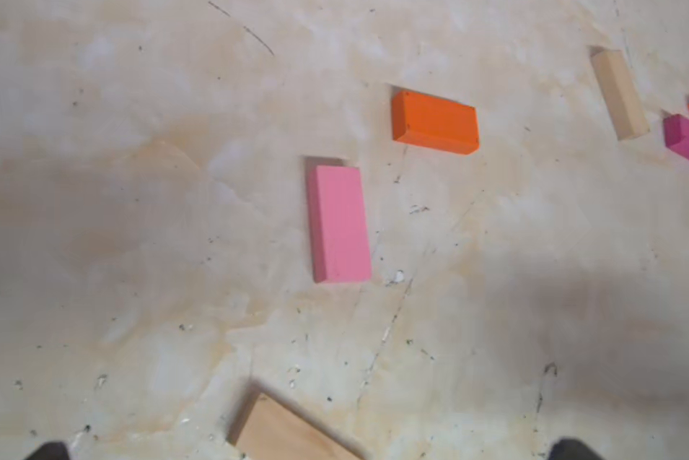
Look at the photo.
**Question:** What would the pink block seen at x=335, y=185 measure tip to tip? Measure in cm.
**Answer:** 6.0

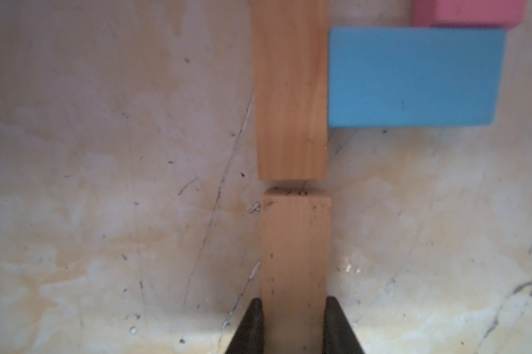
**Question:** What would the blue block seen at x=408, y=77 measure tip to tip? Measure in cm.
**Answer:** 5.7

